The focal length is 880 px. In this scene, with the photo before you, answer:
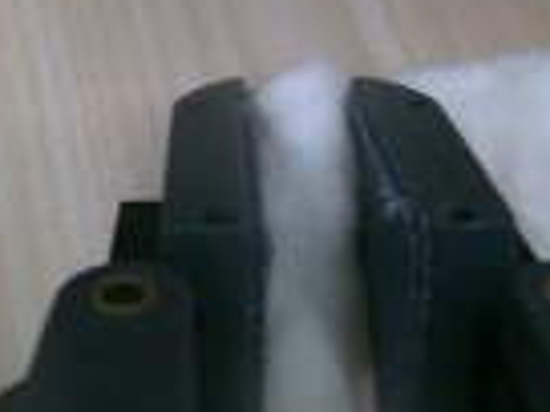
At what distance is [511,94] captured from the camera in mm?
122

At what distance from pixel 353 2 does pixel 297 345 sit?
0.189 ft

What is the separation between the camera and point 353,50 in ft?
0.40

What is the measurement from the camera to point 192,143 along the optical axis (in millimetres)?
89

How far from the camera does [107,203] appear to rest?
0.11m

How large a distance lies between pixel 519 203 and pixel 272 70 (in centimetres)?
3.7

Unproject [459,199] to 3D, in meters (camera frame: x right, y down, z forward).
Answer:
(0.016, -0.001, 0.078)

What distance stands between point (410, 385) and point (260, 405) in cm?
1.4

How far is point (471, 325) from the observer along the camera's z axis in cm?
7.7

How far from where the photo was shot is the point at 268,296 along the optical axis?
0.09 m

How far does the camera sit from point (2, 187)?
11.4 centimetres

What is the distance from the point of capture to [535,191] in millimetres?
117

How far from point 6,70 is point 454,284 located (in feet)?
0.24

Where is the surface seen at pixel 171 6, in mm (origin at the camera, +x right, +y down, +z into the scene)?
(-15, -29, 124)

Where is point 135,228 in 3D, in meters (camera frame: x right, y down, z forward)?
(-0.014, 0.002, 0.086)

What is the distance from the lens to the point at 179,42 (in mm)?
122
